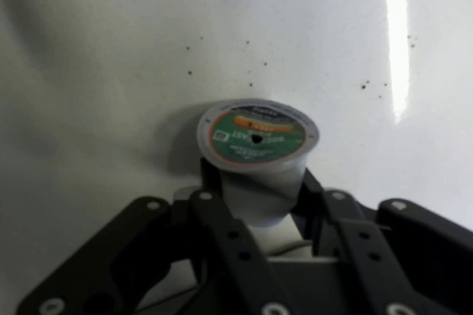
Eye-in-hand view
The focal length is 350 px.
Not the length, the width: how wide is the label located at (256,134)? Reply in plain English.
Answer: Best guess: 40 millimeters.
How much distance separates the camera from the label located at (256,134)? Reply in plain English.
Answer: Estimated at 149 millimeters.
